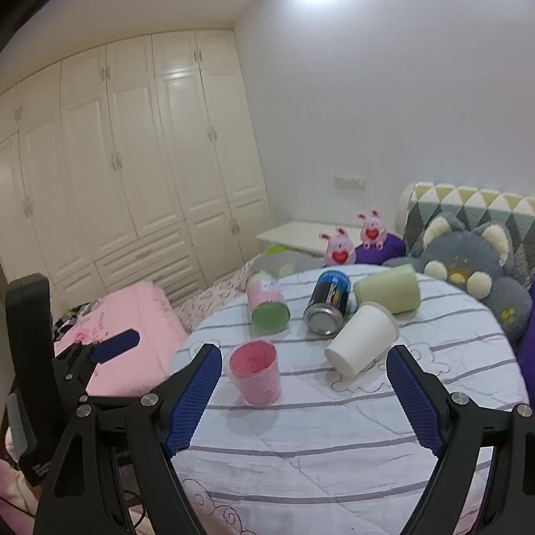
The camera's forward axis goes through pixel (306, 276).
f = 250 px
Please provide the camera-relative position of the grey plush toy as an (x, y, z) triple in cm, using the convention x right, y down, z forward.
Answer: (61.6, -7.4, 75.2)
